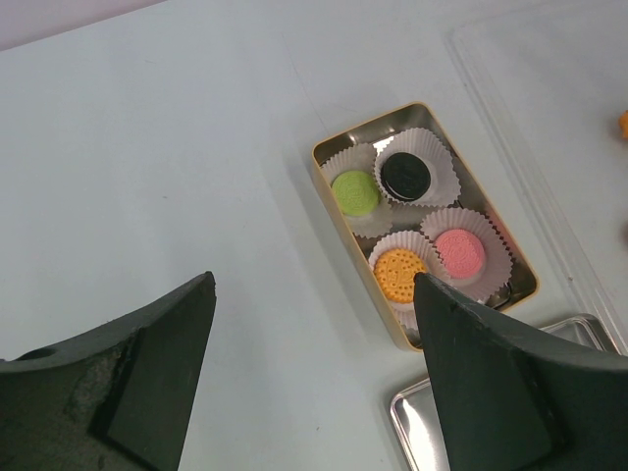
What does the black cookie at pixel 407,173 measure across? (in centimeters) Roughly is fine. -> 5 cm
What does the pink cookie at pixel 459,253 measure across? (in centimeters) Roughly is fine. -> 4 cm
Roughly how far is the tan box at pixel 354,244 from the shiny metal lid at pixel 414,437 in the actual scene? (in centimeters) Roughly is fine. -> 16 cm
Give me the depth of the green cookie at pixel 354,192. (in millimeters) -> 354 mm
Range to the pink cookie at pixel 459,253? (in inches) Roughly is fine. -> 13 in
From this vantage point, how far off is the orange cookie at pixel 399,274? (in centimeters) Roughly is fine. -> 32 cm
